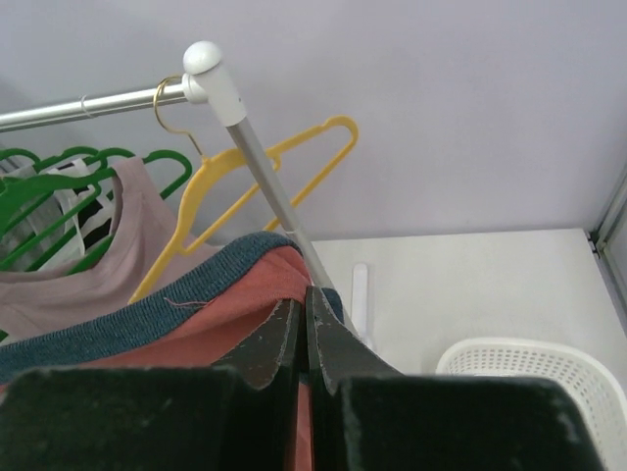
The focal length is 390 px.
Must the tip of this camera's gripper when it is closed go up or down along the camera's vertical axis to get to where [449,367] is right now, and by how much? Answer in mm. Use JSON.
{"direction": "down", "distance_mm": 179}

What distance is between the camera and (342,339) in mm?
91

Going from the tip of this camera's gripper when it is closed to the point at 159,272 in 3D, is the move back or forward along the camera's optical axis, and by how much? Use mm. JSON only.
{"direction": "forward", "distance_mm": 224}

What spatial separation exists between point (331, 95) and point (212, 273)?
54.7 centimetres

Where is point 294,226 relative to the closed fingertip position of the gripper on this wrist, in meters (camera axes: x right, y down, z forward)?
(-0.018, -0.034, 0.278)

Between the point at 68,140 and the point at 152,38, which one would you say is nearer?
the point at 152,38

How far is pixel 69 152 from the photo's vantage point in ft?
1.963

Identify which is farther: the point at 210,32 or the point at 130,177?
the point at 210,32

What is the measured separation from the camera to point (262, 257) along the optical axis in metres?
0.140

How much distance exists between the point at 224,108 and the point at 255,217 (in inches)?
23.12

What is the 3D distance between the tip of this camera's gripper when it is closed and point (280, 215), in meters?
0.269

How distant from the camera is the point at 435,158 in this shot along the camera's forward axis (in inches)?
27.44

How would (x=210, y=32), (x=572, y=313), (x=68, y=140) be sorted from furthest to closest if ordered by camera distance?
(x=68, y=140) → (x=572, y=313) → (x=210, y=32)

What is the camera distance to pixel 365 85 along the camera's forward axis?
60.2cm

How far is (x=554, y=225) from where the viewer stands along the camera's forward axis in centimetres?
78.8

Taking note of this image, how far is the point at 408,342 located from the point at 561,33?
53.1 centimetres

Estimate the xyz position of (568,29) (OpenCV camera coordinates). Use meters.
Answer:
(0.340, -0.277, 0.505)

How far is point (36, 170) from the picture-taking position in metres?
0.561

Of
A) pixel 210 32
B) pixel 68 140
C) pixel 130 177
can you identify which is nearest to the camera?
pixel 130 177

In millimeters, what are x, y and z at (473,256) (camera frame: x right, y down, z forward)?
(331, 37, 792)

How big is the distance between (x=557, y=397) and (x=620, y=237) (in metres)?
0.897

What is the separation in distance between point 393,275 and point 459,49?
436 mm

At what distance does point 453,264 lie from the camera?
790 millimetres

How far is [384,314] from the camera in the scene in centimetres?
75.4

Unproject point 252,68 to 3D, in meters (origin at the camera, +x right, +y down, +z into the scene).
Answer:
(-0.096, -0.268, 0.601)

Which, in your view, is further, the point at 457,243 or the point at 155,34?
the point at 457,243

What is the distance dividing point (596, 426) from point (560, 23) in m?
0.562
